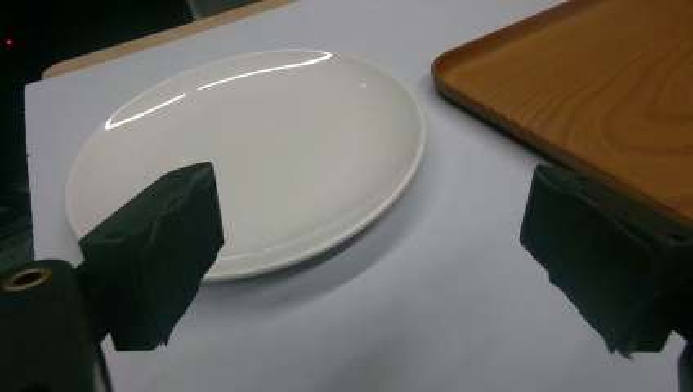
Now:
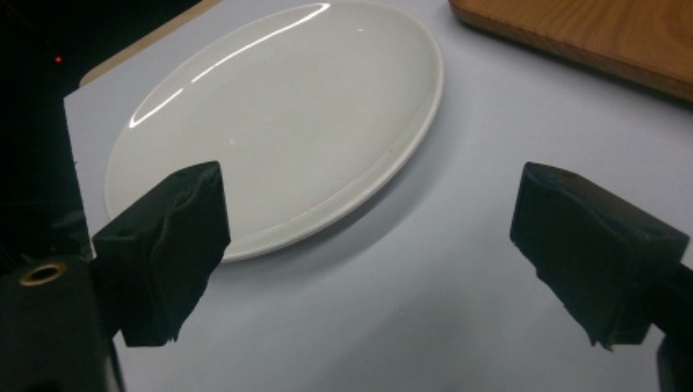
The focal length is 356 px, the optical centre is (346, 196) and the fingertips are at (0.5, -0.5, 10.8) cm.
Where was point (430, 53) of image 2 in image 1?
[415, 116]
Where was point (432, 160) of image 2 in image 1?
[407, 212]
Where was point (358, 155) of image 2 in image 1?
[340, 197]
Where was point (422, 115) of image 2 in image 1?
[403, 169]
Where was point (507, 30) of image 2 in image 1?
[480, 108]
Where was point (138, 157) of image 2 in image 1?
[109, 161]
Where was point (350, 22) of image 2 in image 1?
[347, 74]
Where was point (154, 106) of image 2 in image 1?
[134, 114]
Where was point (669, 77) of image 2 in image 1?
[606, 173]
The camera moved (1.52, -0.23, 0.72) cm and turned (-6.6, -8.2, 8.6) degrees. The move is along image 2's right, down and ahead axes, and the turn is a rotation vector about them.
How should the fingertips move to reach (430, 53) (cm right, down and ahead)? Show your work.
In image 1: (415, 116)
Lens distortion: small
Corrected for the turn = (415, 116) rotated by (6.6, 8.2, -8.6) degrees = (456, 53)
Shift in x = 456 - 430 = 26 px
Pixels from centre = 456 - 346 = 110 px
Depth = (focal length * move right - pixels from centre * move ahead) / shift = (356 * 1.52 - 110 * 0.72) / 26 = (541.12 - 79.2) / 26 = 461.92 / 26 = 17.8 cm
Right of the camera = (x - centre x) * depth / focal length = (430 - 346) * 17.8 / 356 = 4.2 cm
Down from the camera = (y - centre y) * depth / focal length = (53 - 196) * 17.8 / 356 = -7.2 cm
Offset = (right, down, depth) - fingertips = (4.2, -7.2, 17.8) - (0.5, -0.5, 10.8) = (3.7, -6.7, 7.0) cm
Between the fingers? no
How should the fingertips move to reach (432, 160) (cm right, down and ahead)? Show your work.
In image 1: (407, 212)
Lens distortion: small
Corrected for the turn = (407, 212) rotated by (6.6, 8.2, -8.6) degrees = (460, 157)
Shift in x = 460 - 432 = 28 px
Pixels from centre = 460 - 346 = 114 px
Depth = (focal length * move right - pixels from centre * move ahead) / shift = (356 * 1.52 - 114 * 0.72) / 28 = (541.12 - 82.08) / 28 = 459.04 / 28 = 16.4 cm
Right of the camera = (x - centre x) * depth / focal length = (432 - 346) * 16.4 / 356 = 4.0 cm
Down from the camera = (y - centre y) * depth / focal length = (160 - 196) * 16.4 / 356 = -1.7 cm
Offset = (right, down, depth) - fingertips = (4.0, -1.7, 16.4) - (0.5, -0.5, 10.8) = (3.5, -1.2, 5.6) cm
Between the fingers? no
